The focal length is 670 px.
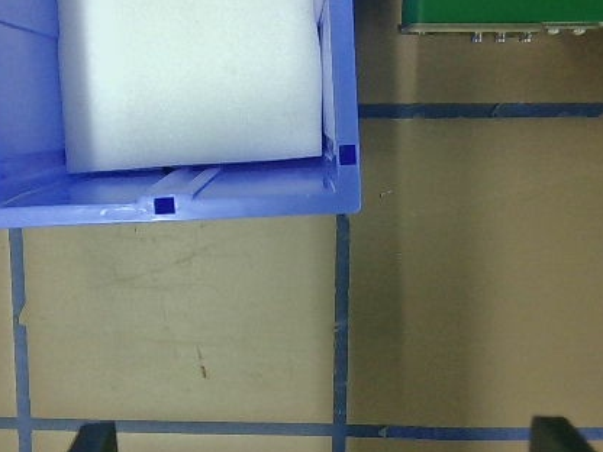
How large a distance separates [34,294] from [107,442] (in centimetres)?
39.1

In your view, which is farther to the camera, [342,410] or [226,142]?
[342,410]

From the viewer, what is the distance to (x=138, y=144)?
43.0 cm

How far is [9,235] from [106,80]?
0.481 feet

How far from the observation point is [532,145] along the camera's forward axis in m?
0.47

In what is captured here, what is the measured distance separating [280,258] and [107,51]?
18.5 centimetres

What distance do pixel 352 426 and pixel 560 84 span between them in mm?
285

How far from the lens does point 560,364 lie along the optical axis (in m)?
0.50

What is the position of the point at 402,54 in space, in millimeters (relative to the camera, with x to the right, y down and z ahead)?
(69, -118, 459)

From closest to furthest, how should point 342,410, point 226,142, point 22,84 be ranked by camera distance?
1. point 22,84
2. point 226,142
3. point 342,410

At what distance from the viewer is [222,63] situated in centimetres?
42.4

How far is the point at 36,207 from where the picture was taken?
0.33 metres

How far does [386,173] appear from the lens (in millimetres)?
473

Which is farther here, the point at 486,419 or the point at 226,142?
the point at 486,419

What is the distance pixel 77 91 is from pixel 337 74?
0.628 ft

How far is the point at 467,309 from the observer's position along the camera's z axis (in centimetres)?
49.0

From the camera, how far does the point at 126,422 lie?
50.7 centimetres

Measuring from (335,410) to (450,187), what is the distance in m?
0.18

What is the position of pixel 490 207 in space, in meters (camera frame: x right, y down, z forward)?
(0.132, -0.013, 0.477)

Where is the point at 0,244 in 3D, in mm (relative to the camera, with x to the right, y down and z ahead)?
(-221, 13, 483)

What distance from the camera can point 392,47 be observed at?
0.46 metres

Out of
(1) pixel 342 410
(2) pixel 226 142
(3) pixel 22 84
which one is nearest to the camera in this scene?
(3) pixel 22 84

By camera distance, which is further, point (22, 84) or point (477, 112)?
point (477, 112)
